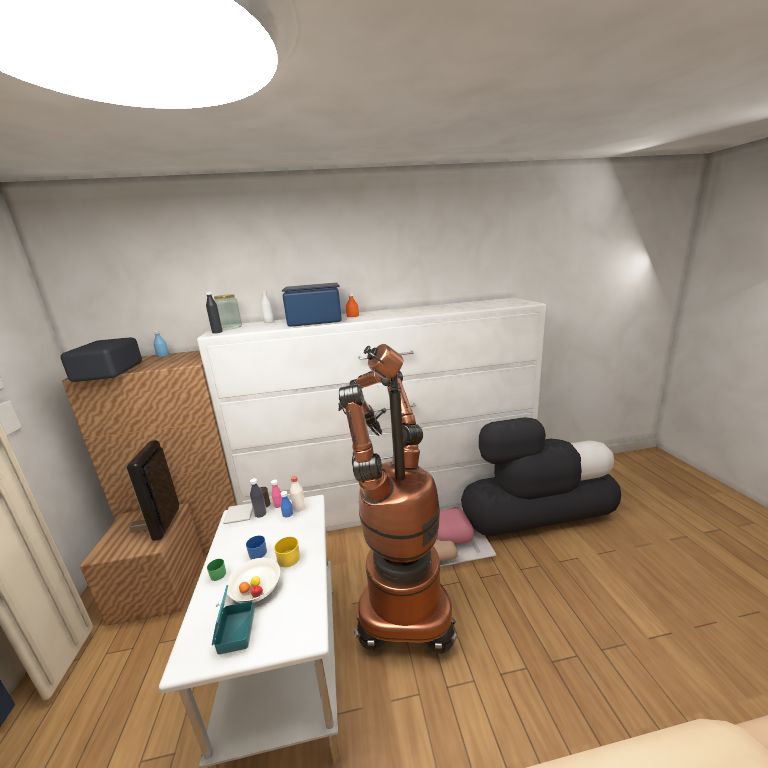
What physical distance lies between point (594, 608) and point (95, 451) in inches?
126.42

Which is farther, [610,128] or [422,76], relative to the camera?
[610,128]

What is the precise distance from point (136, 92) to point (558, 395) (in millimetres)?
3428

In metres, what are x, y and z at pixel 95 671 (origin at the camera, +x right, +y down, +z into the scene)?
(-1.568, 1.563, 2.002)

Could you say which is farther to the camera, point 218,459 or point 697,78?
point 218,459

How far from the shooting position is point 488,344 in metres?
2.605

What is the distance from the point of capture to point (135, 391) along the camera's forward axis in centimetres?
229.5

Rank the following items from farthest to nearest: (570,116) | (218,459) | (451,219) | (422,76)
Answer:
(451,219) > (218,459) > (570,116) > (422,76)

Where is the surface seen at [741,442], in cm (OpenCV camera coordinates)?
(285.4, 46.7, 294.0)

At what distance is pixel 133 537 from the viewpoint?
2.285 m

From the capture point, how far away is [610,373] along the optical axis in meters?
3.417

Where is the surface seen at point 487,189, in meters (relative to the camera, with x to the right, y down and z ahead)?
(0.766, -1.439, 2.724)

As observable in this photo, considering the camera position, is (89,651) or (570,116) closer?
(570,116)

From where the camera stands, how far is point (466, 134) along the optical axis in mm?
1978

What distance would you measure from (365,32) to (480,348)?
74.58 inches

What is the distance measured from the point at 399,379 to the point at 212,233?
1.698 metres

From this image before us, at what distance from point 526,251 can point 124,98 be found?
103.61 inches

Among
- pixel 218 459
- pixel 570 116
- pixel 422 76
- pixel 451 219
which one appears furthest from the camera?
pixel 451 219

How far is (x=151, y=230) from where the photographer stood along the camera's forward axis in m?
2.449

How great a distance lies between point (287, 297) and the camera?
92.02 inches

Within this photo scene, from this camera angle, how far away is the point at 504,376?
2.707 metres

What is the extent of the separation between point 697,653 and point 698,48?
2634mm

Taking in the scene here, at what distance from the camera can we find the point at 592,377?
3398 mm
